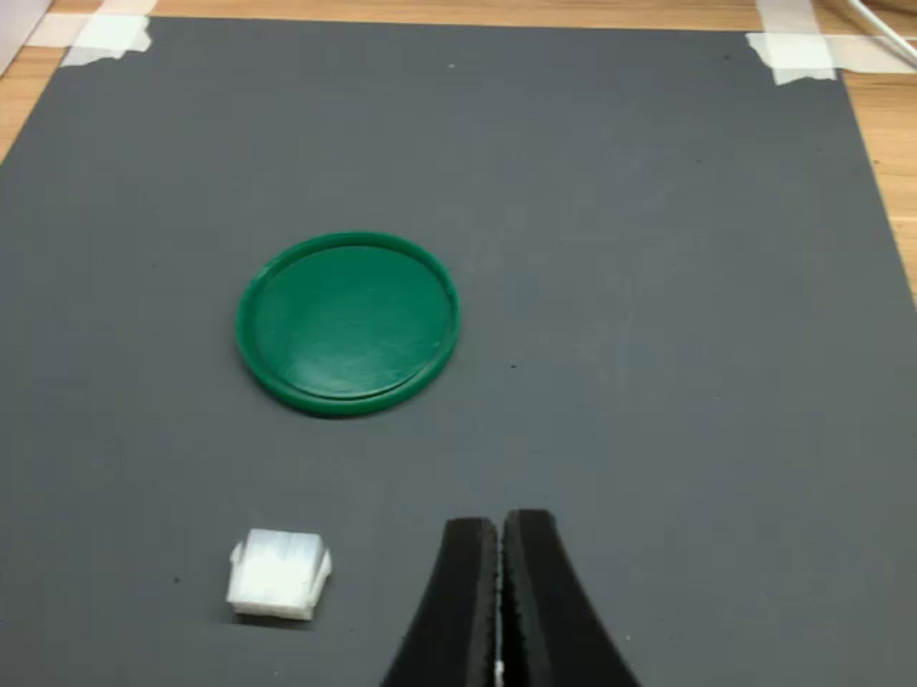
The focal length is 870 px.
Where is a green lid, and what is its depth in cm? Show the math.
Pixel: (347, 322)
Endpoints: (235, 324), (459, 324)
Apparent size = 459 - 235 = 224 px
True size ≈ 8.5 cm
Distance from the camera = focal length × true size / apparent size = 870 × 8.5 / 224 = 33.0 cm
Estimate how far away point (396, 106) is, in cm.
42.3
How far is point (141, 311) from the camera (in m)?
0.348
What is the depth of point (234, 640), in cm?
26.6
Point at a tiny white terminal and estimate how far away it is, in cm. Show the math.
Pixel: (280, 573)
Endpoints: (231, 569), (325, 579)
Apparent size = √((325 - 231)² + (579 - 569)²) = 95 px
True size ≈ 2.9 cm
Distance from the camera = focal length × true size / apparent size = 870 × 2.9 / 95 = 26.6 cm
